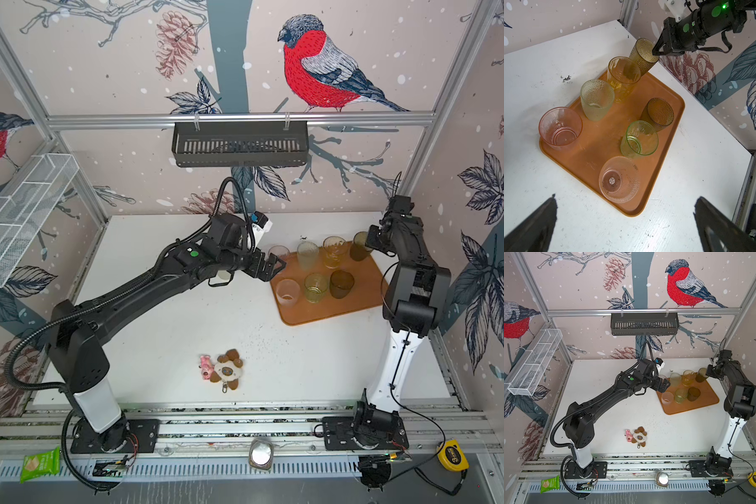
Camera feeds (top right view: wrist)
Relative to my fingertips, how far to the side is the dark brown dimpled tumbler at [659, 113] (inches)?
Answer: 3.3 inches to the right
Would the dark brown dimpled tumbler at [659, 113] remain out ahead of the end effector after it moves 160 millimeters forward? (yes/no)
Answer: yes
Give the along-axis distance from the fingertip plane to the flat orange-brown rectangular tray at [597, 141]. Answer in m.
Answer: 0.229 meters
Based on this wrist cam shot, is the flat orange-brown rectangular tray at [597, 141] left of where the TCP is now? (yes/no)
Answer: yes
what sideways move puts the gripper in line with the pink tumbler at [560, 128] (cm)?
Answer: 14.6 centimeters to the left
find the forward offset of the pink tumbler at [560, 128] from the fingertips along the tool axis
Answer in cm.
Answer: 22.4 centimeters
